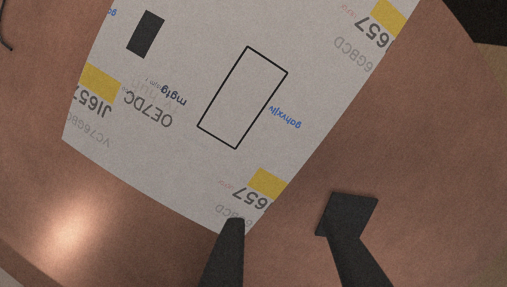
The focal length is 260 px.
How far forward is the spot at pixel (385, 246), measured from the fingertips along where the gripper points? Give it in centimeters. Digits only.
12.7
distance camera the sheet of paper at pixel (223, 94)
Give it in centimeters. Digits only.
19.8
Need to align with the sheet of paper: what's my horizontal and vertical correction? Give it in centimeters.
left by 3.4; up by 2.0
